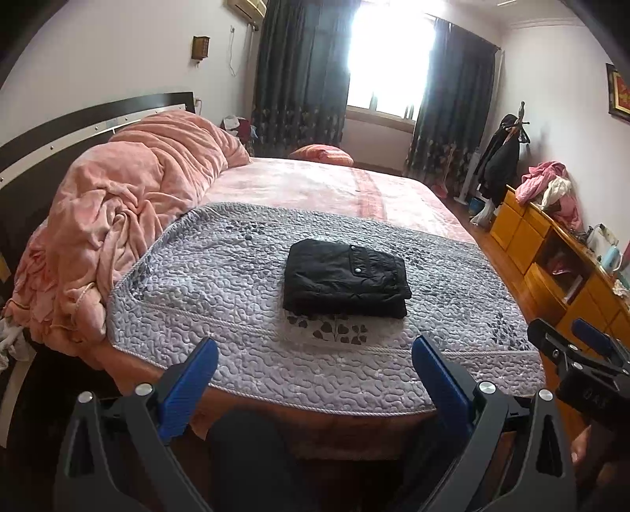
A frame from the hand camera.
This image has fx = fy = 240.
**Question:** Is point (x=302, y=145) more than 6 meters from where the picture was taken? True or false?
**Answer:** false

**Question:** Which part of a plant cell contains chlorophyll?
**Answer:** The chloroplast

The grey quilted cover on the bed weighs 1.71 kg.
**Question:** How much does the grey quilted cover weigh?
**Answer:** It weighs 1.71 kg.

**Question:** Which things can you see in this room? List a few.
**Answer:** Bed, blanket, curtains, window, wooden cabinet, folded dark clothing

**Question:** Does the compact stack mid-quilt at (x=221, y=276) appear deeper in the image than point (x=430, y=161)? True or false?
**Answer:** false

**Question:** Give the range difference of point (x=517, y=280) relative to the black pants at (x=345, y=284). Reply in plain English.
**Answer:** Relative to the black pants at (x=345, y=284), point (x=517, y=280) is further back by 1.06 meters.

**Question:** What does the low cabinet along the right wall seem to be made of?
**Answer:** It seems to be made of wood.

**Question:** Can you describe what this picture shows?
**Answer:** A bedroom with a large unmade bed, a folded dark garment lying on a grey quilted cover, and robot gripper arms in the foreground.

